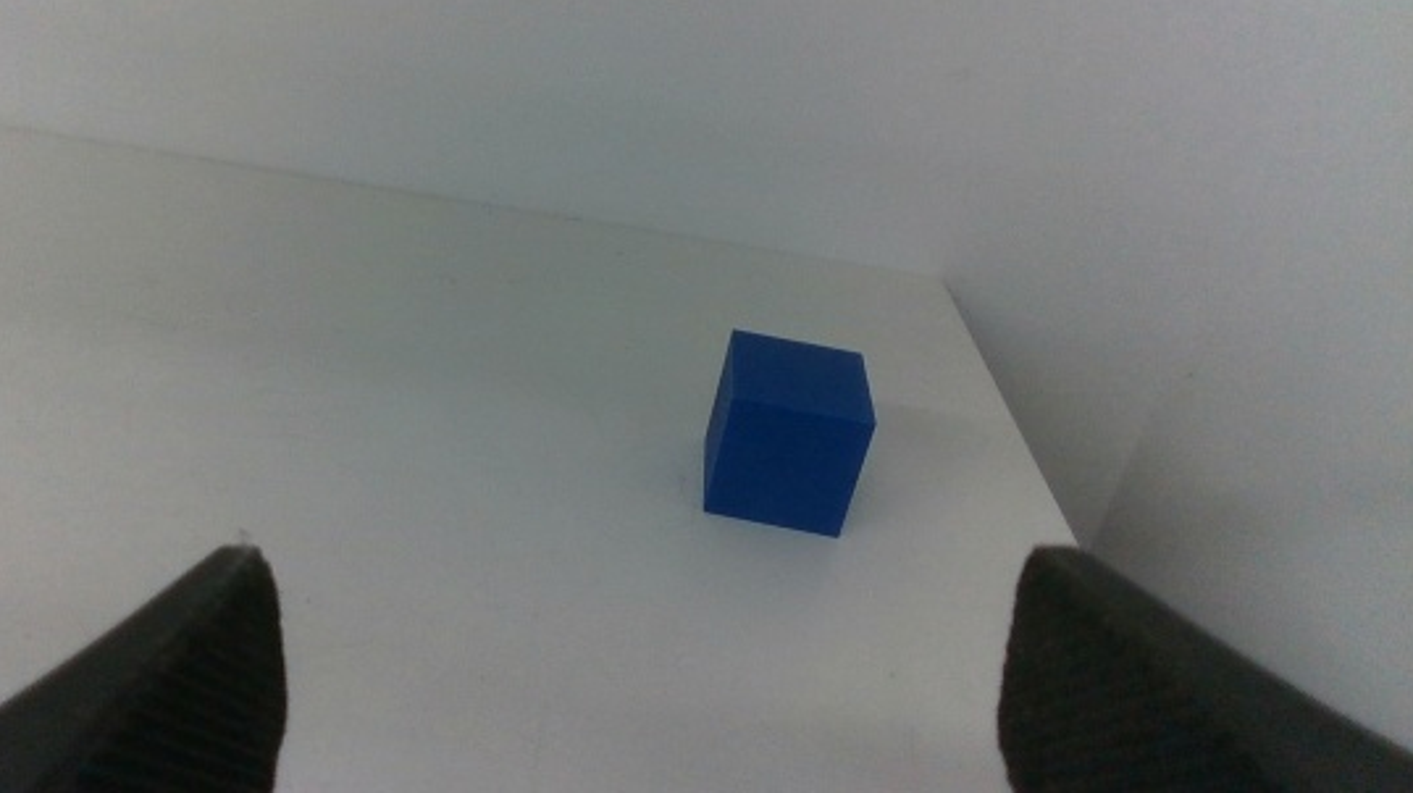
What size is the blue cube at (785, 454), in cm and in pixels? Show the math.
Real size ≈ 6.5 cm
Edges: (772, 524), (807, 344)
Size in pixels = √((807 - 772)² + (524 - 344)²) = 183 px
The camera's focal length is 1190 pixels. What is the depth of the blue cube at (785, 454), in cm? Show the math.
Distance = focal length · real size / size in pixels = 1190 · 6.5 / 183 = 42.3 cm
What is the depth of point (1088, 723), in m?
0.102
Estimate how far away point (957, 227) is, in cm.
64.6
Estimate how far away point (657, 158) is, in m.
0.632
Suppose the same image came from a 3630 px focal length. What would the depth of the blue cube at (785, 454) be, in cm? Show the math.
Distance = focal length · real size / size in pixels = 3630 · 6.5 / 183 = 128.9 cm
